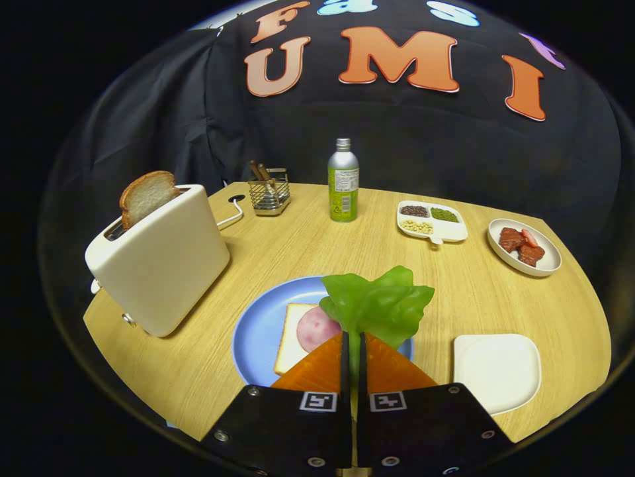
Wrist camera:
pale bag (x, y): not in frame
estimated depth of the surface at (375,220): 19.3 inches
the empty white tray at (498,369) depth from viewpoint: 5.6 inches
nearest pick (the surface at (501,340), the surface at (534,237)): the surface at (501,340)
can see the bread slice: yes
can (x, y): (344,183)
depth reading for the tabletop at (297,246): 16.5 inches
